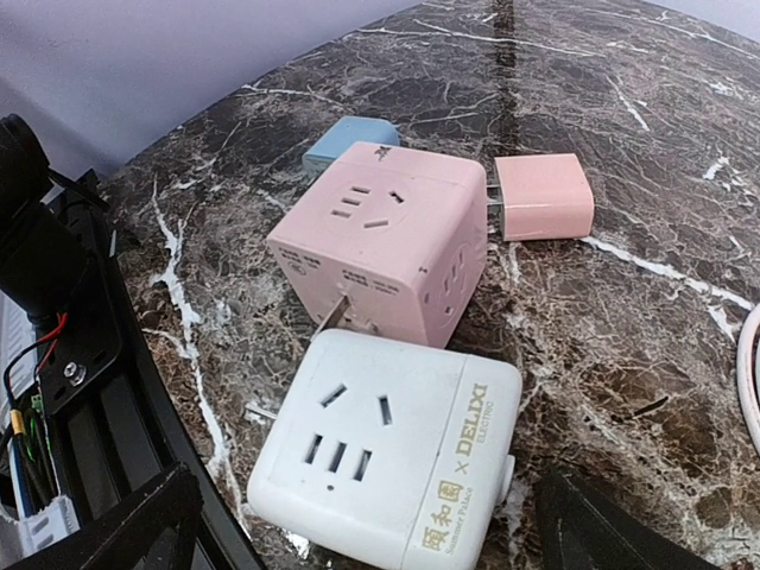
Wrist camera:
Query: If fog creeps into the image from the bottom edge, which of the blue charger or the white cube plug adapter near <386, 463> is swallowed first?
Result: The white cube plug adapter
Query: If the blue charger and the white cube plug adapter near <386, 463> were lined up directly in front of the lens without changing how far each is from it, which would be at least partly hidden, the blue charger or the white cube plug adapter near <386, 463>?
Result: The blue charger
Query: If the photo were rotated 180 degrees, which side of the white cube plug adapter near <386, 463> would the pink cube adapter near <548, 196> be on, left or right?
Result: Left
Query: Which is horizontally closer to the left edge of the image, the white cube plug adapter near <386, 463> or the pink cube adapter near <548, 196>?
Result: The white cube plug adapter
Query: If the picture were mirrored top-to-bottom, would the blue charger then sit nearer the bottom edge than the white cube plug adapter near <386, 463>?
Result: Yes
